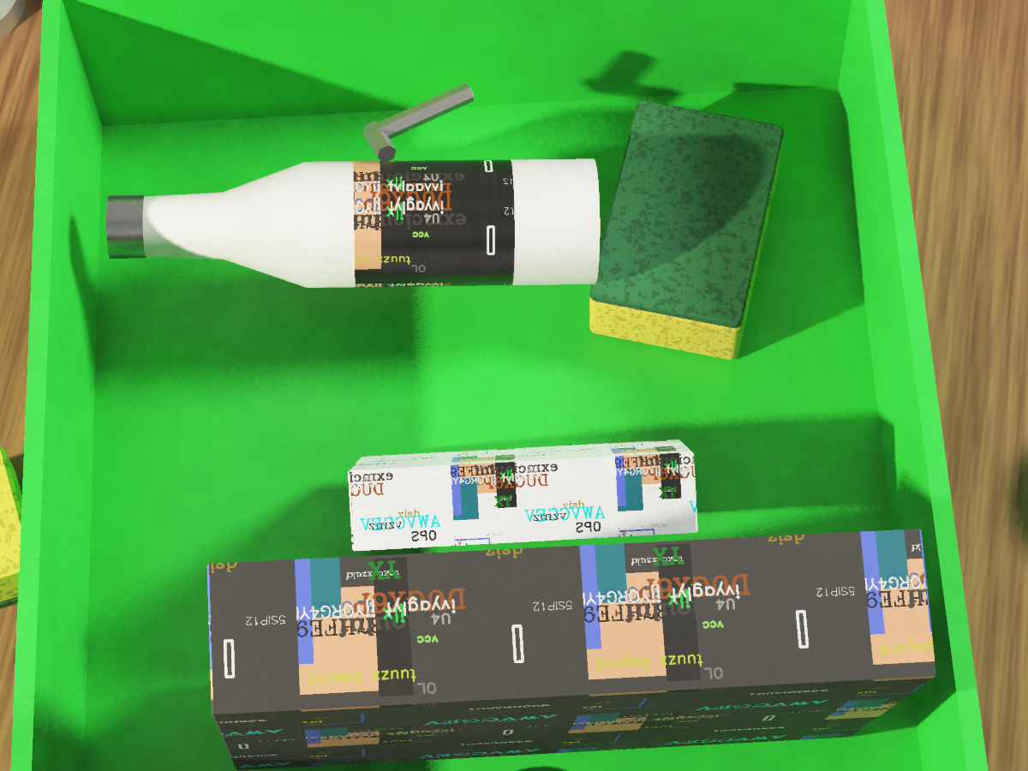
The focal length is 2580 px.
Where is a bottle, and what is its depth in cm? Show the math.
Location: (383, 224)
Endpoints: (106, 227), (599, 221)
Size in the image = √((599 − 106)² + (227 − 221)²) = 493 px
Actual size ≈ 23.1 cm
Depth = focal length × actual size ÷ size in the image = 2580 × 23.1 ÷ 493 = 120.9 cm
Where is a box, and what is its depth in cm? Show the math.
Location: (522, 495)
Endpoints: (349, 504), (695, 485)
Size in the image = √((695 − 349)² + (504 − 485)²) = 347 px
Actual size ≈ 15.3 cm
Depth = focal length × actual size ÷ size in the image = 2580 × 15.3 ÷ 347 = 113.8 cm
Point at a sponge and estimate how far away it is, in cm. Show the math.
Location: (686, 230)
Endpoints: (658, 345), (710, 112)
Size in the image = √((710 − 658)² + (345 − 112)²) = 239 px
Actual size ≈ 12.1 cm
Depth = focal length × actual size ÷ size in the image = 2580 × 12.1 ÷ 239 = 130.6 cm
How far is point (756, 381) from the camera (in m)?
1.263
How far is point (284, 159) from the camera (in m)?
1.327
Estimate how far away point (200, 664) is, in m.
1.205
